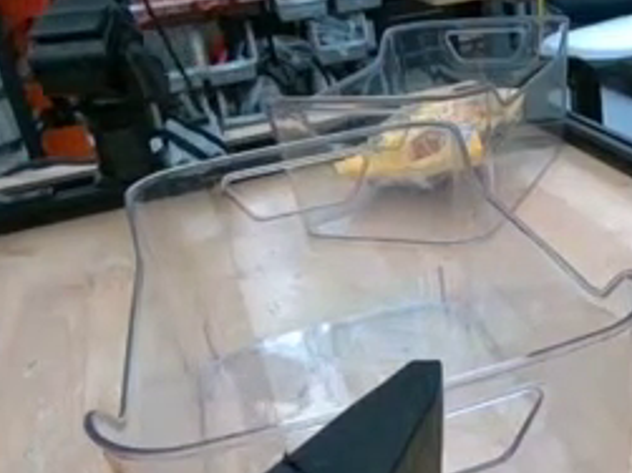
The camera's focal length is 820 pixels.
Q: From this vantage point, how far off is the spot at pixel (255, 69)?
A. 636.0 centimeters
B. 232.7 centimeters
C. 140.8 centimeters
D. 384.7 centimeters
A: B
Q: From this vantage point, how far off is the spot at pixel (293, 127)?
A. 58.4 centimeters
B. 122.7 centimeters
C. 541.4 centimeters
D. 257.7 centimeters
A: A
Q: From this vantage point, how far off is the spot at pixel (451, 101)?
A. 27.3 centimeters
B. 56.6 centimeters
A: B
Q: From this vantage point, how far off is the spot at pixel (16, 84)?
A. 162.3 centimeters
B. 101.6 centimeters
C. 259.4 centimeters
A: C
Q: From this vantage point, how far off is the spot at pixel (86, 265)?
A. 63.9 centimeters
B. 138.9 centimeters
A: A
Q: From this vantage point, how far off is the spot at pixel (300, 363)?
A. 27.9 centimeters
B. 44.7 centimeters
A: B
